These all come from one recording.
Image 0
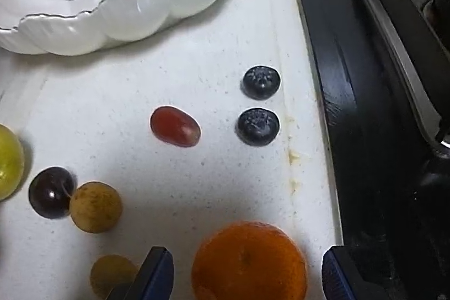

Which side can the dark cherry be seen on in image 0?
left
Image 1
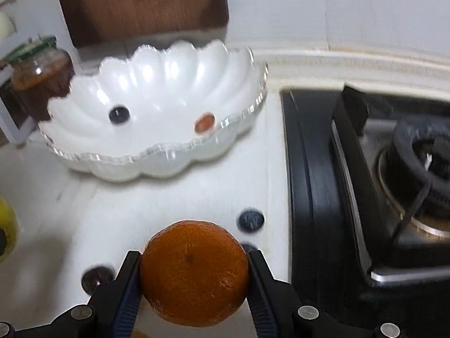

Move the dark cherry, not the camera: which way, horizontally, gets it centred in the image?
right
